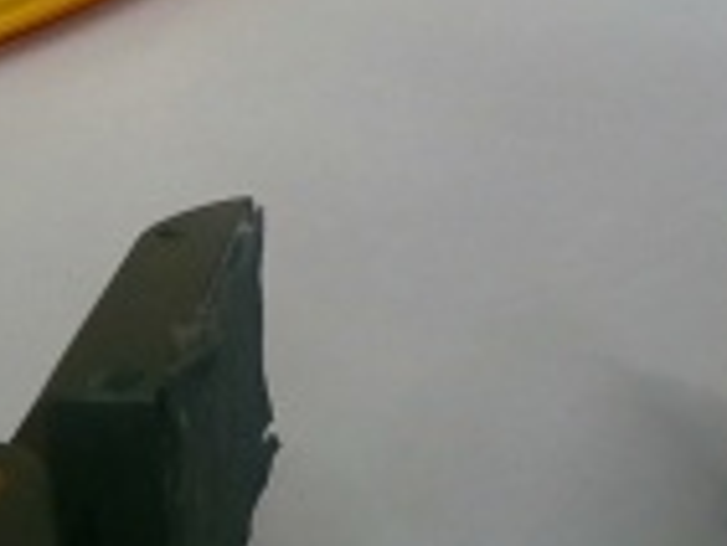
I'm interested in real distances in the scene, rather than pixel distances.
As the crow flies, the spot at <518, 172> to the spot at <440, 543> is 49 mm.
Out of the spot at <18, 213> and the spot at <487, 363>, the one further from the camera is the spot at <18, 213>.
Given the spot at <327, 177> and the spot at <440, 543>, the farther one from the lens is the spot at <327, 177>.
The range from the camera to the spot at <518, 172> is 143 mm.
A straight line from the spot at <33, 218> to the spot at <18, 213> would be 3 mm long.
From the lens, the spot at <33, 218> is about 154 mm away.
